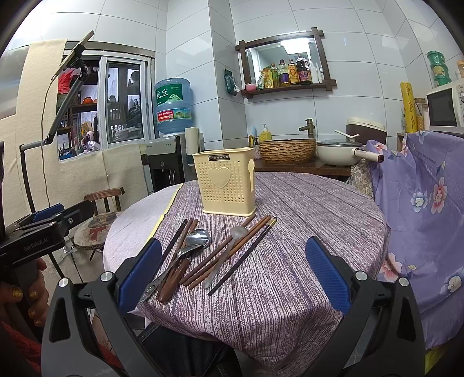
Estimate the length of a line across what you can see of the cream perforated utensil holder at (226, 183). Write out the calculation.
Actual span ≈ 15.6 cm
Edges: (223, 149), (229, 214)
Apparent span = √((229 - 223)² + (214 - 149)²) = 65 px
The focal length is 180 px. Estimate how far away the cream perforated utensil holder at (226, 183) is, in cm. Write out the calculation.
Depth = focal length · actual span / apparent span = 180 · 15.6 / 65 = 43.2 cm
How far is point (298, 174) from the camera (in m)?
0.77
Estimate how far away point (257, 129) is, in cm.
142.5
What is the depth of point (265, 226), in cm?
35.8
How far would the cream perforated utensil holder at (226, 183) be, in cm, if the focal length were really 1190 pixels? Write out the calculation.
Depth = focal length · actual span / apparent span = 1190 · 15.6 / 65 = 285.6 cm
